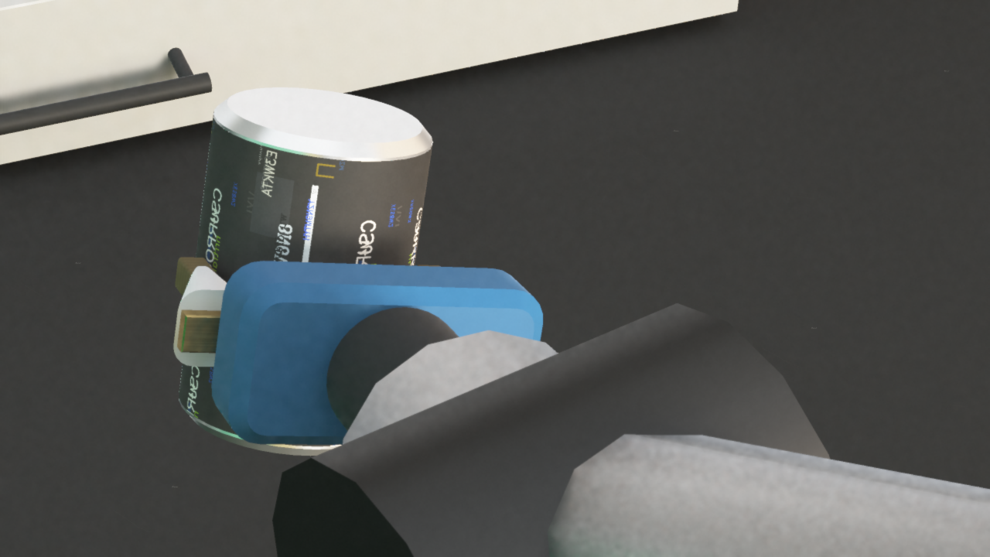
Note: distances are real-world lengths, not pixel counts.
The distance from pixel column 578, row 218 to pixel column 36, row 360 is 0.3 metres.
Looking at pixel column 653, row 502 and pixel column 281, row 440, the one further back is pixel column 281, row 440.
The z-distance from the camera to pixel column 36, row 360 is 1.4 metres.
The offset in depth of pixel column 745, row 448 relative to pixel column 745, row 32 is -1.0 metres.
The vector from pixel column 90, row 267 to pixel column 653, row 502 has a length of 0.9 metres.
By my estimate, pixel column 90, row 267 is 1.5 metres from the camera.
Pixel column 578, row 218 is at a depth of 1.6 metres.
